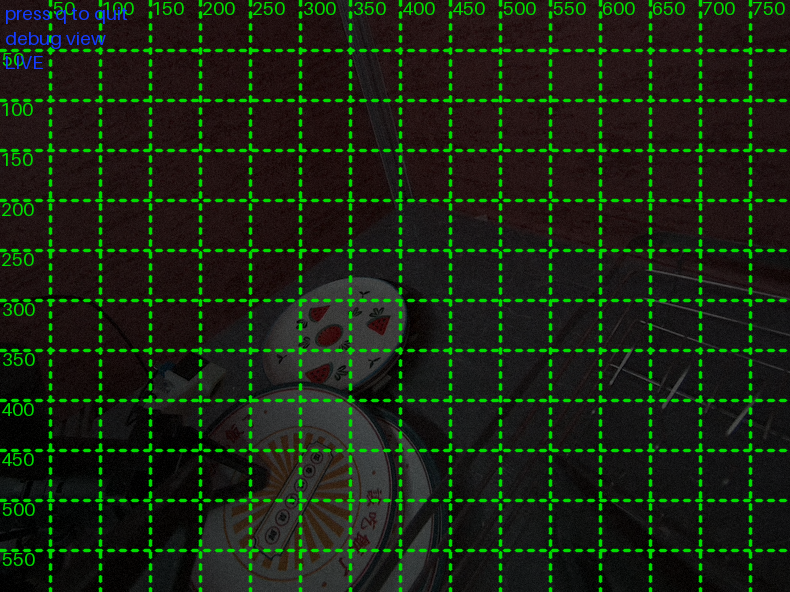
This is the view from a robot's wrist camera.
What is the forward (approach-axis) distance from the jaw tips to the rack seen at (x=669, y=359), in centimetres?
19.4 cm
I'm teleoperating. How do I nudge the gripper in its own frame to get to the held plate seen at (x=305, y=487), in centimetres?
5.4 cm left, then 19.6 cm down, then 12.9 cm forward
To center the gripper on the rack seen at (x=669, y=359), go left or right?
right
